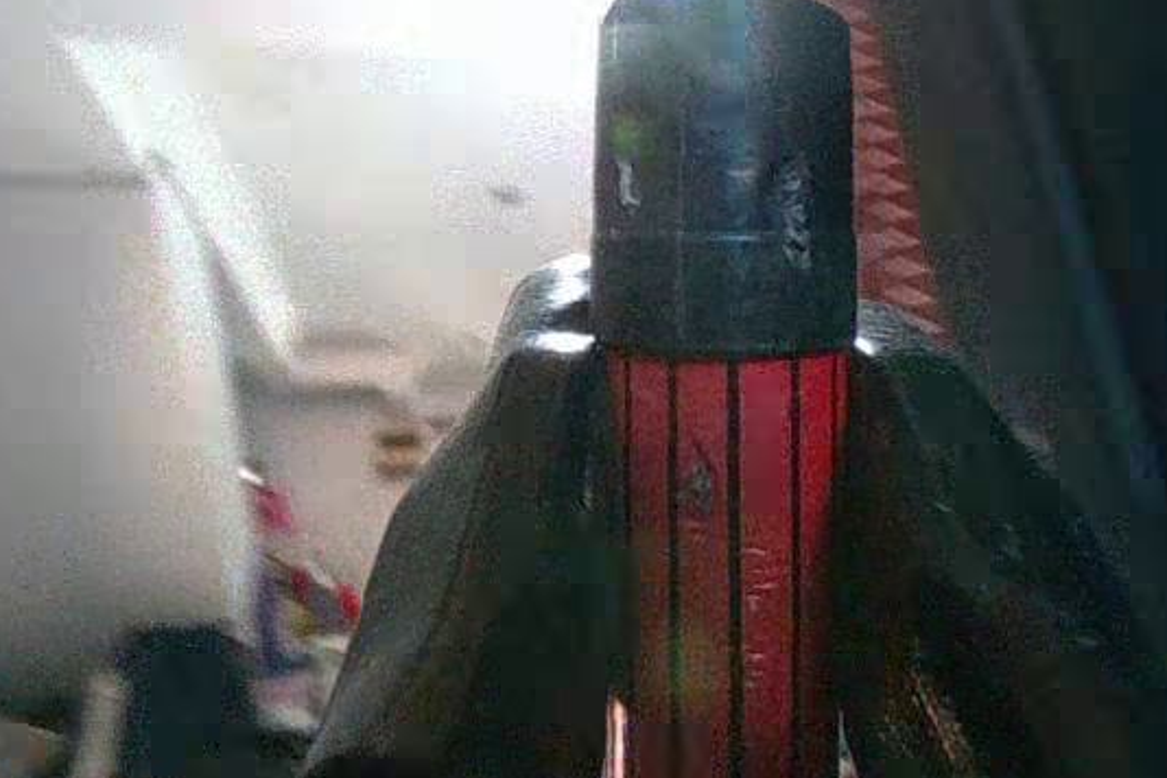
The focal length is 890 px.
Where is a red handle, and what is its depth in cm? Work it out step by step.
Pixel: (724, 704)
Opposite edges: (631, 573), (832, 574)
Apparent span = sqrt((832 - 631)**2 + (574 - 573)**2) = 201 px
Actual span ~ 1.6 cm
Distance = focal length * actual span / apparent span = 890 * 1.6 / 201 = 7.1 cm
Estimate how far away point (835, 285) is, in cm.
7.7
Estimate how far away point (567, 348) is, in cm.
7.2
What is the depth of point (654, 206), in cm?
7.2
